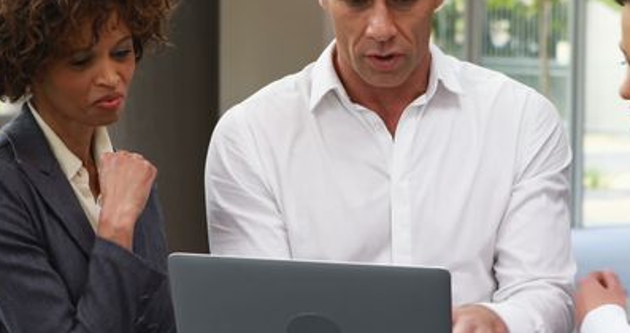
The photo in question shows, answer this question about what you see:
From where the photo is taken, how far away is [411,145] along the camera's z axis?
3116 millimetres

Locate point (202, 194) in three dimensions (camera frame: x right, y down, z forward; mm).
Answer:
(-759, 187, 10247)

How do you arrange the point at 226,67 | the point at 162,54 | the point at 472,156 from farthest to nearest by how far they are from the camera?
1. the point at 226,67
2. the point at 162,54
3. the point at 472,156

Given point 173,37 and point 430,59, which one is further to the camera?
point 173,37

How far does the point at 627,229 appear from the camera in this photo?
16642mm

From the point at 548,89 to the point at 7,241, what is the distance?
14.6 meters

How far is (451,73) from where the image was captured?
3170 mm

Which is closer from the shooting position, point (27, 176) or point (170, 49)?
point (27, 176)

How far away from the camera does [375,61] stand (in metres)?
2.98

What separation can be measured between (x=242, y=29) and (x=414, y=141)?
937cm

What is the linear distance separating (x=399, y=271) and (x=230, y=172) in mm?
764

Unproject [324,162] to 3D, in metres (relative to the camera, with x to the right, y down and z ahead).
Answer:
(0.02, -0.01, 3.12)

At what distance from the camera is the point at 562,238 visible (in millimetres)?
3020

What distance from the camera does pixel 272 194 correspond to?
308 centimetres

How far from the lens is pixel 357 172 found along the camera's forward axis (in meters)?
3.11

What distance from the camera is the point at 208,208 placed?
311 centimetres

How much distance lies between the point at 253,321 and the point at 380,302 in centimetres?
23

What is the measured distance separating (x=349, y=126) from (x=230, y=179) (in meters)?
0.28

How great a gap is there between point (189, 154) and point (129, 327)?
23.3 feet

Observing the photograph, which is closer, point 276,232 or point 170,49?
point 276,232

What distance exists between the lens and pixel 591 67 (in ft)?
55.2

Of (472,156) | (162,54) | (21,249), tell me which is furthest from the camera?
(162,54)

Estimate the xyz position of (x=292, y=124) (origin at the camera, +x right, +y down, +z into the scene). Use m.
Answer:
(-0.05, -0.09, 3.15)
